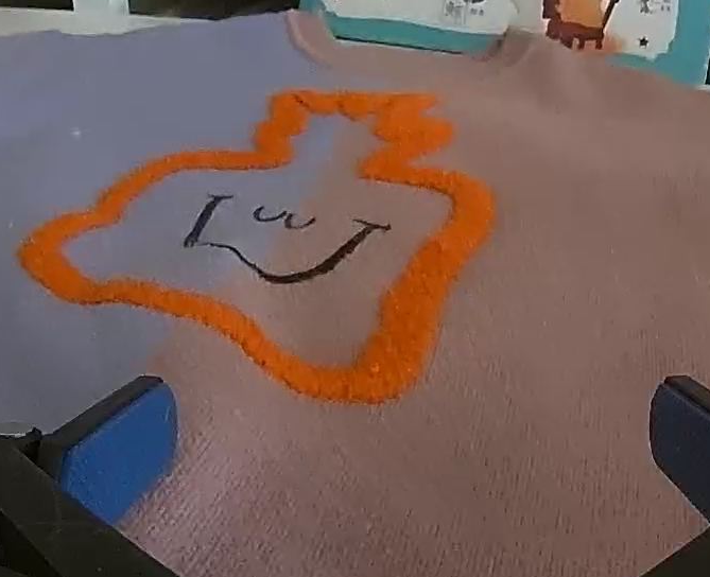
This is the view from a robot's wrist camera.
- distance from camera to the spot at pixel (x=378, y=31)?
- Approximately 44.9 cm
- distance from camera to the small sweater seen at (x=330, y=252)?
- Approximately 25.5 cm
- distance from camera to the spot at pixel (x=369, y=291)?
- Approximately 23.6 cm
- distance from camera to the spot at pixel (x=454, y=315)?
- Approximately 22.5 cm
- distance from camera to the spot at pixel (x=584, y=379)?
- Approximately 20.0 cm
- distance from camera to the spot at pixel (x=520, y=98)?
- Approximately 35.1 cm
